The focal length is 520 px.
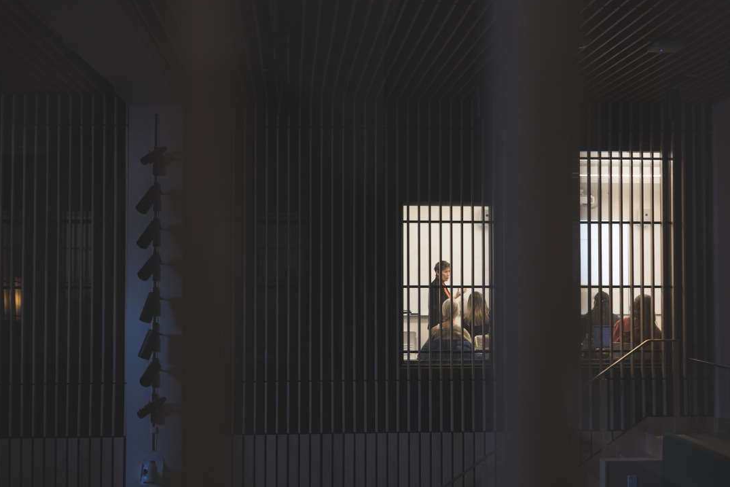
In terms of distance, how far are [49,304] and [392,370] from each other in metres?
2.79

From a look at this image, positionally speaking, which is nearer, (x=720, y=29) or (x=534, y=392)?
(x=534, y=392)

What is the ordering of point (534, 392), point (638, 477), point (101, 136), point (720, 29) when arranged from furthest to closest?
point (101, 136)
point (638, 477)
point (720, 29)
point (534, 392)

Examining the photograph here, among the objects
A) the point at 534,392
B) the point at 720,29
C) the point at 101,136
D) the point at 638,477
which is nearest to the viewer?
the point at 534,392

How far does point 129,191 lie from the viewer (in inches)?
159

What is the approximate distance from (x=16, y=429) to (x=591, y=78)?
5030 mm

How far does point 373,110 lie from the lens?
14.0 feet

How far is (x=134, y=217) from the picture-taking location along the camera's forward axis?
13.1 feet

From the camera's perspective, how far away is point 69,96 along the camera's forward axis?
4.14 meters

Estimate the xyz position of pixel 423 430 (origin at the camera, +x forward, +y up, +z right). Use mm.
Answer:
(4264, -1555, 485)

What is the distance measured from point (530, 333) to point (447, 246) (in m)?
3.98

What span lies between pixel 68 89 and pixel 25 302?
1703mm

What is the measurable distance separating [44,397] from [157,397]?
0.97 metres

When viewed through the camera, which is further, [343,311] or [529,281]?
[343,311]

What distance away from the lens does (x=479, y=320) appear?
4.26m

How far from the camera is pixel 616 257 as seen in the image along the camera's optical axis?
443cm

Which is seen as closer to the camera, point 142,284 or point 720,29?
point 720,29

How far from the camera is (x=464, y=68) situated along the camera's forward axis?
142 inches

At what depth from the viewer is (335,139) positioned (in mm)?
4242

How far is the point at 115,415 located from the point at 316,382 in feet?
5.12

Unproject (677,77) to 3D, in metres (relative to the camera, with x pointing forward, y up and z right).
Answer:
(3.60, 1.16, 2.18)

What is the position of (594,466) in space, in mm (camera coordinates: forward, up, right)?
(4076, -1774, 1823)

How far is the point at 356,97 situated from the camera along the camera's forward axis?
417 cm
